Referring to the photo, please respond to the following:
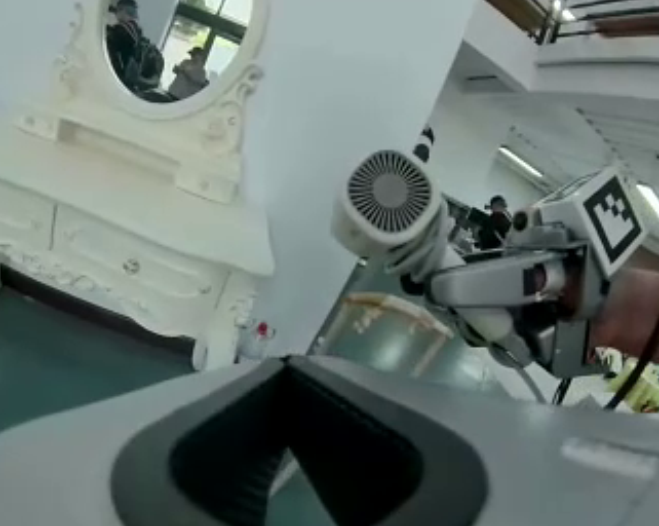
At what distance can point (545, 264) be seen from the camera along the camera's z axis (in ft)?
0.697

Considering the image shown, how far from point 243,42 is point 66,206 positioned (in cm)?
67.3

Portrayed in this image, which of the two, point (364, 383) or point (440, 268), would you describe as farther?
point (440, 268)

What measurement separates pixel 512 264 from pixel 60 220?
2.488 feet

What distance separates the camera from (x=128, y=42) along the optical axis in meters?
0.672

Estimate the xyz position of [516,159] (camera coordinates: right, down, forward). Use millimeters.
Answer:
(2852, -1451, 4275)

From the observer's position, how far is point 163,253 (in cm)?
59.3

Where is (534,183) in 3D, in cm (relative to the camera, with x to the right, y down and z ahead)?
(331.1, -114.4, 454.5)

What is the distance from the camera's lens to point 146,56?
71.2cm

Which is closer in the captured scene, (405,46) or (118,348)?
(405,46)

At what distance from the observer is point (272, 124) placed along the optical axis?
2.911 feet

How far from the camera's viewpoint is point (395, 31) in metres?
0.844

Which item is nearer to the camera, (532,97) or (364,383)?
(364,383)

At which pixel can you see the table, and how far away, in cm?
(83, 157), 65.3 cm

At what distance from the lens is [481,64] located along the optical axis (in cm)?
276.8

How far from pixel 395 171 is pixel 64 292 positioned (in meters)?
1.382

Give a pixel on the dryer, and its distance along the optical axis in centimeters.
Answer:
(393, 202), 21.0 centimeters

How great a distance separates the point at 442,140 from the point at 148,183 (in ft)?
13.048

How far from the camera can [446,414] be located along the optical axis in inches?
3.14
